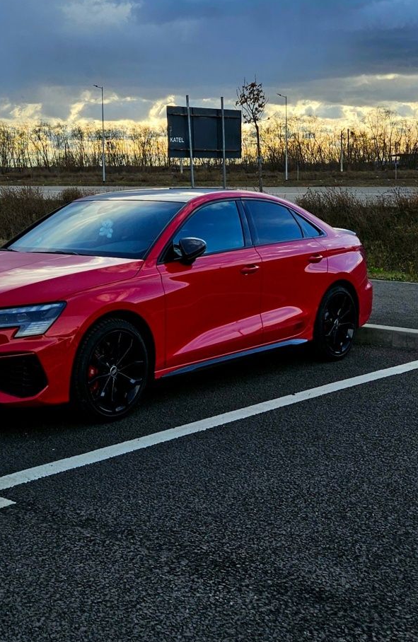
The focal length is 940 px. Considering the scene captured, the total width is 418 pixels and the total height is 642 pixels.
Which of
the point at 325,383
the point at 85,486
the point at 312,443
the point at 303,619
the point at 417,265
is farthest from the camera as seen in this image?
the point at 417,265

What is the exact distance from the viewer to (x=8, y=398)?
5.55 metres

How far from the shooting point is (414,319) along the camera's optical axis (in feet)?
33.0

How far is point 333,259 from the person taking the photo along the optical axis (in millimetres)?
8028

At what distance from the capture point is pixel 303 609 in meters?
3.45

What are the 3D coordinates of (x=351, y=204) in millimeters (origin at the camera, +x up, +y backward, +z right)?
(2943, -24327, 3580)

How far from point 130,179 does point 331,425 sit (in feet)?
185

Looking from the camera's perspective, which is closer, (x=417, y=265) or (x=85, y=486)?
(x=85, y=486)

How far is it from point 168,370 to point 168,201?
1425mm

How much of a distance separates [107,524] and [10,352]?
1.65 metres

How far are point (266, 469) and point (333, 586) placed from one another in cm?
148

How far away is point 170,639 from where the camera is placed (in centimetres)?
317

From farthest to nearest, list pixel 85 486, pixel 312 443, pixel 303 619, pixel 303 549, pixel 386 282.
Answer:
pixel 386 282 > pixel 312 443 > pixel 85 486 > pixel 303 549 > pixel 303 619

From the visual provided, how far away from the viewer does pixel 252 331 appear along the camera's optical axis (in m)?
7.12

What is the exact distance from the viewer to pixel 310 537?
13.6 ft

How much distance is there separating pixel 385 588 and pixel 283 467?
154 cm

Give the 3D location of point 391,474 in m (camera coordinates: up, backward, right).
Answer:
(-0.81, -5.08, 0.96)

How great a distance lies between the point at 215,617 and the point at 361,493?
1589 mm

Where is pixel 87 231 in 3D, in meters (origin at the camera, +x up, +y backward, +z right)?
(0.66, -6.94, -0.90)

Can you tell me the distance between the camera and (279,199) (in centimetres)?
830

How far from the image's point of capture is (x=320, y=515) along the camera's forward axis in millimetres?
4429

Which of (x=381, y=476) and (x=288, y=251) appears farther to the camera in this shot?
(x=288, y=251)

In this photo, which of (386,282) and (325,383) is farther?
(386,282)
